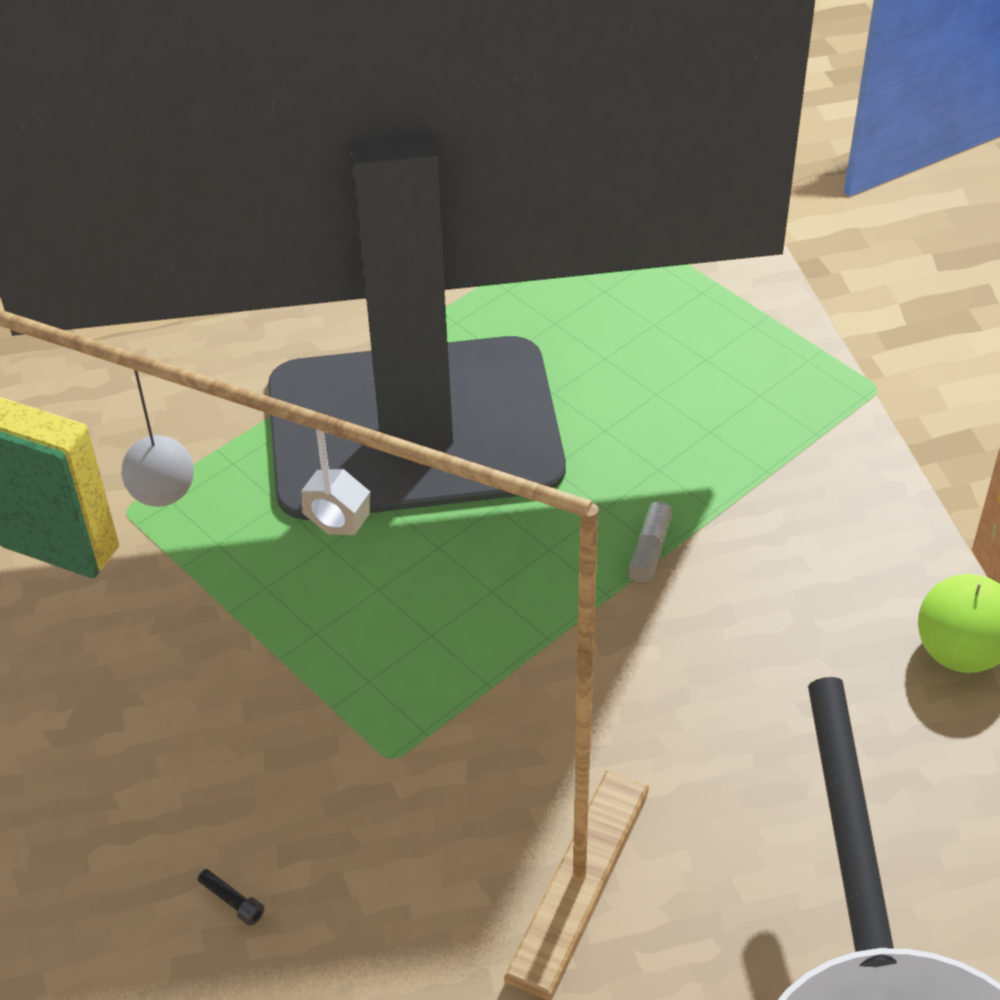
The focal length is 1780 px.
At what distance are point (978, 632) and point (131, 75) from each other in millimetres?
655

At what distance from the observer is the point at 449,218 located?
1.236 meters

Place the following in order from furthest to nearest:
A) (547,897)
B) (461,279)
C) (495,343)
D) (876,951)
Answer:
(495,343), (461,279), (547,897), (876,951)

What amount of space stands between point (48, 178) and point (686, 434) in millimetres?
514

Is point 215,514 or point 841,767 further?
point 215,514

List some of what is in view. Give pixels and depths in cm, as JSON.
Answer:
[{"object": "sponge", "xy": [52, 491], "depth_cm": 100.5}, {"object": "battery", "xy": [650, 542], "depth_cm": 128.1}]

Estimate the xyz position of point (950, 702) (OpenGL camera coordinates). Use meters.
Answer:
(0.305, -0.137, -1.205)

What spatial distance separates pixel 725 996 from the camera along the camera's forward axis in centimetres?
106.5

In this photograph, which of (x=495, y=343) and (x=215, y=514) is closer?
(x=215, y=514)

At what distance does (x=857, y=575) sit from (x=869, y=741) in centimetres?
14.4

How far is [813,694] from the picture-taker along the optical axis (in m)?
1.066

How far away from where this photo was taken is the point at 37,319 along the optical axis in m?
1.252

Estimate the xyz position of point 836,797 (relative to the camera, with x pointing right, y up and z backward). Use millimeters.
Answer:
(194, -172, -1029)

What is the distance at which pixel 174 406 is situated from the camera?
141.1cm

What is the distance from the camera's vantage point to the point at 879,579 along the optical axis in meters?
1.278

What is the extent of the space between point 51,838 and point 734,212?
0.633 m

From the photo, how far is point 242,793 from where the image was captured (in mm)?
1167

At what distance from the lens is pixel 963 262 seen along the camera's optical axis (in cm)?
261.9
